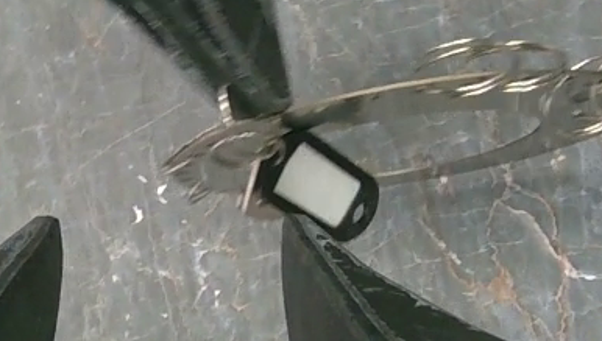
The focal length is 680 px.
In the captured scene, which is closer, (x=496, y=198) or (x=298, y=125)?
(x=298, y=125)

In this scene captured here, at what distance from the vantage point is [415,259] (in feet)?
1.054

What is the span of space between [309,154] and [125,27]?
288 mm

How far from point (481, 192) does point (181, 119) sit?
0.177 m

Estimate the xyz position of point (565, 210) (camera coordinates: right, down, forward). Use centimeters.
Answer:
(10.2, 1.6, 29.0)

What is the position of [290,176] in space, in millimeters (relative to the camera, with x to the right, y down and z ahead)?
(-3, 1, 176)

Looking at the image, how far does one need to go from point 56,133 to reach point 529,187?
0.311 m

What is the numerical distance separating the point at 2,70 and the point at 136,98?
0.513ft

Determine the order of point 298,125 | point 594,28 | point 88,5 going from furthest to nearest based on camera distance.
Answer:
point 88,5, point 594,28, point 298,125

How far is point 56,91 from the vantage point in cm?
46.0

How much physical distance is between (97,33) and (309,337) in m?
0.370

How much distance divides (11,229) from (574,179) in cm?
38.0

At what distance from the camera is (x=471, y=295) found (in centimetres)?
30.8

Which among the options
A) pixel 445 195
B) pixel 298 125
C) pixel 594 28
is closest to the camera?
pixel 298 125

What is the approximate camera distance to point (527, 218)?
29.7 centimetres

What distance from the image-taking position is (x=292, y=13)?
0.359 meters

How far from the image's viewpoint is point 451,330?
90 millimetres

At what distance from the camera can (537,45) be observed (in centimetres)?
29.0

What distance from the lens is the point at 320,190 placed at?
183 mm

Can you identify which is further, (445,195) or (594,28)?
(445,195)

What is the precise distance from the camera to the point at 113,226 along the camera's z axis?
425mm

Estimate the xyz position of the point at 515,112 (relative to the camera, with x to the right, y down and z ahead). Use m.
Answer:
(0.087, -0.025, 0.301)

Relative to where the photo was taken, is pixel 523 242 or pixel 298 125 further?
pixel 523 242
